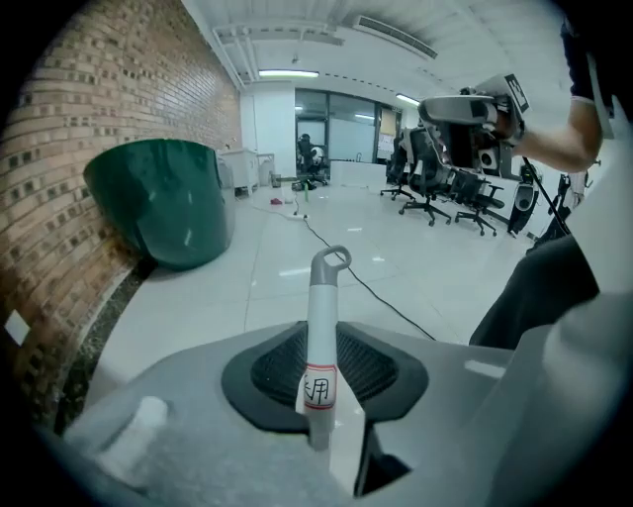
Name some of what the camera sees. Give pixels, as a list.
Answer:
- broom handle [319, 337]

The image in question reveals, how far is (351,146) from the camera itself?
3962 mm

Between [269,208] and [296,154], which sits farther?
[296,154]

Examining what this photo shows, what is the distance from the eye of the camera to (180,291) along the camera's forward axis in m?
0.597

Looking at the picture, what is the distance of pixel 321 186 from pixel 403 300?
3068mm

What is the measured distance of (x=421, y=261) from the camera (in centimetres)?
83.4

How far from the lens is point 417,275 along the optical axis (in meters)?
0.731

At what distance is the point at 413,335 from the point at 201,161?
1.074m

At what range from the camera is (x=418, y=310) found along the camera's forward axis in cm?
54.3

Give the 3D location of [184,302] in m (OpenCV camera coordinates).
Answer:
(-0.631, 0.254, 0.546)

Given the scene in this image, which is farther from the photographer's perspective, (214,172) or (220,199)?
(220,199)

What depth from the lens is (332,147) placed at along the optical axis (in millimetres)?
3893

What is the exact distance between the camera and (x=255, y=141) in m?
3.213

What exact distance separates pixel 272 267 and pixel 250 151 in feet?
8.275

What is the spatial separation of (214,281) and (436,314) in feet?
3.503

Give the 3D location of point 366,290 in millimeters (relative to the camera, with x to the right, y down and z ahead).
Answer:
(223, 194, 661)

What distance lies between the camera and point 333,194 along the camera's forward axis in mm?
2477

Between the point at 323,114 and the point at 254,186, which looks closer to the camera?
the point at 254,186
